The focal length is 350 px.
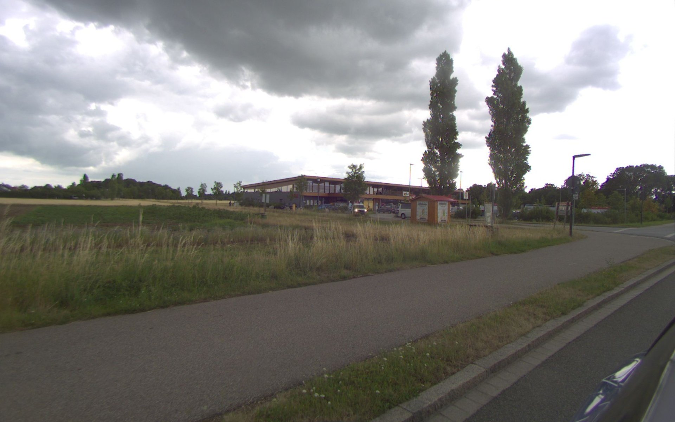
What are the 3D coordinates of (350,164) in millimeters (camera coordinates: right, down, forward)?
(2450, -5752, 48746)

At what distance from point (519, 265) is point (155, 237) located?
13.0 meters

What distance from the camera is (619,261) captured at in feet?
31.2

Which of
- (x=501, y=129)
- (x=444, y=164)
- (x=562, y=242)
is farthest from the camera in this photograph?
(x=444, y=164)

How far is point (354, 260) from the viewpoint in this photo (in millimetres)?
8025

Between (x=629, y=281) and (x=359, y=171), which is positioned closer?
(x=629, y=281)

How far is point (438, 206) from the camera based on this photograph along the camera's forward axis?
2867 centimetres

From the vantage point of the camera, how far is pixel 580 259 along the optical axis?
1006 cm

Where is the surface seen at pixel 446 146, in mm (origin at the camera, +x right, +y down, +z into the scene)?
(11860, -6099, 36382)

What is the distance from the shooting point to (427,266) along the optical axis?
868 centimetres

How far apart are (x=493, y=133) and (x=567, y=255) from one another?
23845 millimetres

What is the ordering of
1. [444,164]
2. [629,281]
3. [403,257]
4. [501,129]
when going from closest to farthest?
[629,281] < [403,257] < [501,129] < [444,164]

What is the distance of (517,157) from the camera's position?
99.0ft

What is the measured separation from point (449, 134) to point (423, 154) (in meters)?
3.28

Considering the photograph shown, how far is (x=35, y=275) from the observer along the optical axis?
16.2ft

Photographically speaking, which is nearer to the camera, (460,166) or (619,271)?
(619,271)

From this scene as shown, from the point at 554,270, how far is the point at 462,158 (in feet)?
102

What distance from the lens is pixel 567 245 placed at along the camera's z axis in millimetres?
13697

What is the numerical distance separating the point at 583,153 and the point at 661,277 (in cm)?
1153

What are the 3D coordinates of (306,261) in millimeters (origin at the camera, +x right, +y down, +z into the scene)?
(-594, 1175, 7848)

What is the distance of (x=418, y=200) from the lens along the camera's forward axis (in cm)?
2994

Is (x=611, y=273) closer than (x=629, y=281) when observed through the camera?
No

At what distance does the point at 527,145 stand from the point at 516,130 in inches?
65.6
